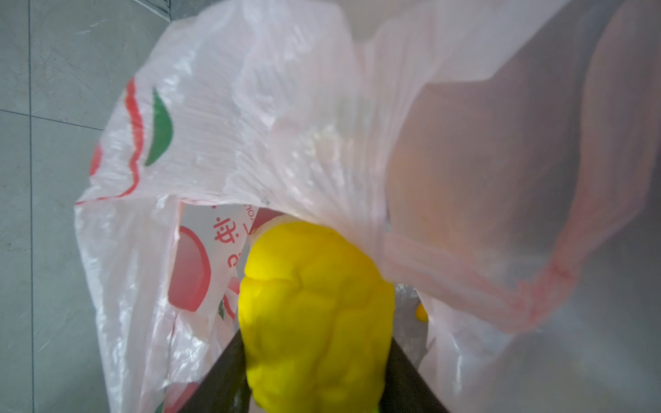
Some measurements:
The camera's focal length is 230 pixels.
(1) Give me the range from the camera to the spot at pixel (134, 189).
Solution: Approximately 7.4 cm
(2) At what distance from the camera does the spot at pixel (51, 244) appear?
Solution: Approximately 39.2 cm
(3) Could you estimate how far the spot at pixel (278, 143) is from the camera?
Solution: Approximately 5.6 cm
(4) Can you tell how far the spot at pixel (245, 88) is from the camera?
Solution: Approximately 5.6 cm
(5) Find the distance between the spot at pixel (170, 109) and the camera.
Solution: Approximately 6.2 cm
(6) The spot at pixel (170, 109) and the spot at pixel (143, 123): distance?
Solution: Approximately 1.0 cm
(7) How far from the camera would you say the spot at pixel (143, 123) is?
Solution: Approximately 6.5 cm
